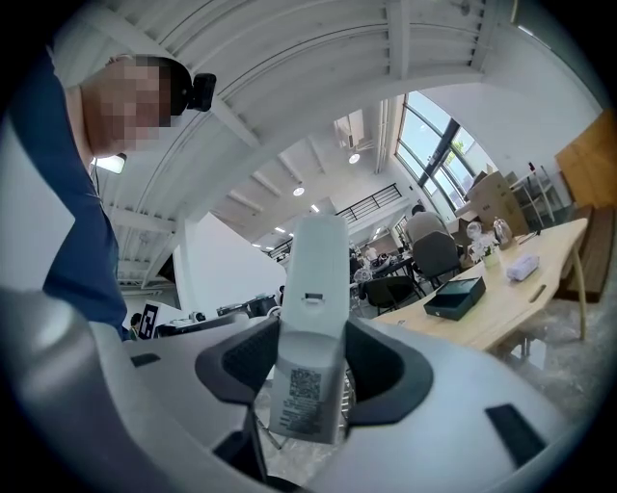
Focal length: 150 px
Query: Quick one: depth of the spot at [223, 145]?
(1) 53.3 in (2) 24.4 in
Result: 1
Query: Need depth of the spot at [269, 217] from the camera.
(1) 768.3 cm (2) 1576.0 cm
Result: 1
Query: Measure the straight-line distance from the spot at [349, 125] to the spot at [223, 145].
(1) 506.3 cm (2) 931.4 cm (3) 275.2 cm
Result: 1
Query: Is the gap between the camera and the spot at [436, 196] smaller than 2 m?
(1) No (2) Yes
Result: 1
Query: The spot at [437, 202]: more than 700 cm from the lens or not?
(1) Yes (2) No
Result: 2
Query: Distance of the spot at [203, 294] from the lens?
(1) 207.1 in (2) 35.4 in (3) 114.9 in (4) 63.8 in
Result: 4
